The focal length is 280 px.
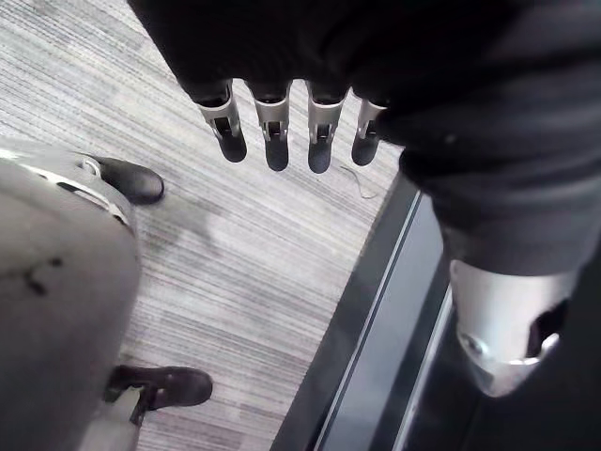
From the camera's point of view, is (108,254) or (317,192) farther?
(317,192)

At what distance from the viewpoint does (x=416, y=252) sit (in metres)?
0.56

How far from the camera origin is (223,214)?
0.57 meters

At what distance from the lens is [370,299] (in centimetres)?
55.1

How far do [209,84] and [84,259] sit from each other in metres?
0.15

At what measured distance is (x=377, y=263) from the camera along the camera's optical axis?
59.0 centimetres

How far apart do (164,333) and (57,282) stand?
17.64 inches

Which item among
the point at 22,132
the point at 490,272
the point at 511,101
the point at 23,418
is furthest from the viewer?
the point at 22,132

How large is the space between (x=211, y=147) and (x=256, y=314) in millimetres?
351

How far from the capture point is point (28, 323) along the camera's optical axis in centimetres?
12.7

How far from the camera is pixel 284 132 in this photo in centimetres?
15.9

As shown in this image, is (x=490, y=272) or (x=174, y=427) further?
(x=174, y=427)

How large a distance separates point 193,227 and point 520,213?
564 millimetres

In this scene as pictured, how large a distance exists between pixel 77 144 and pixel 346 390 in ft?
2.08

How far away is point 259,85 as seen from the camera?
0.09 meters

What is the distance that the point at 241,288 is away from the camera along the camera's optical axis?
588 millimetres

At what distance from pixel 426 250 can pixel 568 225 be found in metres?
0.54

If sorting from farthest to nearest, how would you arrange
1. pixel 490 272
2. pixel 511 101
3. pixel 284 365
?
pixel 284 365 > pixel 490 272 > pixel 511 101

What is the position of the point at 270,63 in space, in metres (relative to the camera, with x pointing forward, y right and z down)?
(0.076, -0.010, -0.045)

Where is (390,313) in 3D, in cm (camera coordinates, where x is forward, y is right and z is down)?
(54.2, 15.2, 15.2)

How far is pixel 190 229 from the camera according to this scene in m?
0.55

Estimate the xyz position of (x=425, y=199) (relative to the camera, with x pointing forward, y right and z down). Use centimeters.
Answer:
(57.0, 23.0, -6.7)
